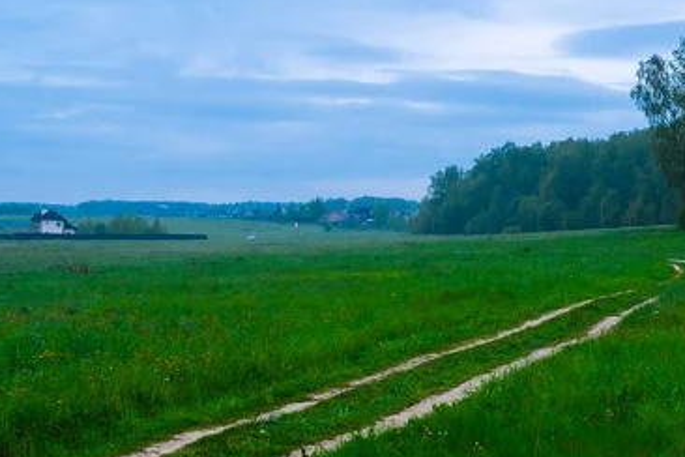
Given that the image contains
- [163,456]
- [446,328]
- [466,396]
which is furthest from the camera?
[446,328]

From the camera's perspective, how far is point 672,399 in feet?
40.1

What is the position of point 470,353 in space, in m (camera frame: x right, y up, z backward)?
(2.32, -2.26, -18.43)

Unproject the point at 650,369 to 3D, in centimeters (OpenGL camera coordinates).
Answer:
(425, -196, -1425)

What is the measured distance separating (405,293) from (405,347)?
32.3 ft

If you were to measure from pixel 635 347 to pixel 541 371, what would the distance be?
2892 mm

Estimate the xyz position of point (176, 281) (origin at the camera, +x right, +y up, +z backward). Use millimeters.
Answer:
(-6534, -2110, -39064)

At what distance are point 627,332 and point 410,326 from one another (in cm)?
436

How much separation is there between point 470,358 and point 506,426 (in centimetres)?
693

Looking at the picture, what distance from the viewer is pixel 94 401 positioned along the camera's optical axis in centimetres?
1269

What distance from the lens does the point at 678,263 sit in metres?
47.5

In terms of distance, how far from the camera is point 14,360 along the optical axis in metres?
16.1

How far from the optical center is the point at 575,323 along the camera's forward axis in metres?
23.1

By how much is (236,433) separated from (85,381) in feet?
9.37

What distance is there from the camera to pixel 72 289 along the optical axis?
37.2 m

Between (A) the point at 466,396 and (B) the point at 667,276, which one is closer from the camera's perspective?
(A) the point at 466,396

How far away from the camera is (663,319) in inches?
842

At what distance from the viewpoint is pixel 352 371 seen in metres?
16.4

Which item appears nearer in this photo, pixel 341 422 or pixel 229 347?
pixel 341 422

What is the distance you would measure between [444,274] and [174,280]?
11.2 meters

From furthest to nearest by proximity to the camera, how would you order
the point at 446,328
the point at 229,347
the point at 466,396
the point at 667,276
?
the point at 667,276, the point at 446,328, the point at 229,347, the point at 466,396

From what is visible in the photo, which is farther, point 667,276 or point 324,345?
point 667,276

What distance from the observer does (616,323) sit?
22.4 m
